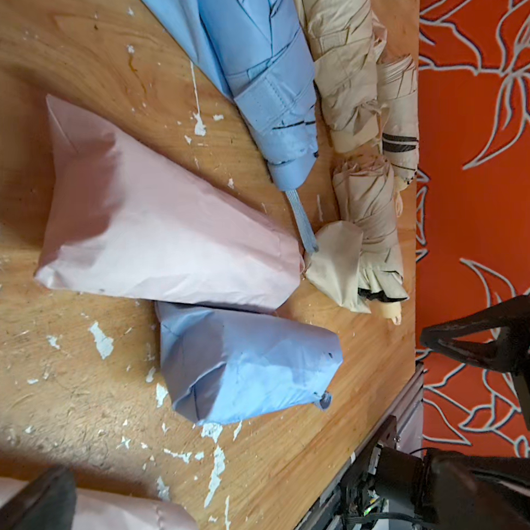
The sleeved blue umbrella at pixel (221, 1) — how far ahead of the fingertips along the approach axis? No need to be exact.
~19 centimetres
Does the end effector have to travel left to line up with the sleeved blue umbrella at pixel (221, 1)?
yes
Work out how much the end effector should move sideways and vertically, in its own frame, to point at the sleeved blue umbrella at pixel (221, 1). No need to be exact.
left: 2 centimetres, up: 12 centimetres
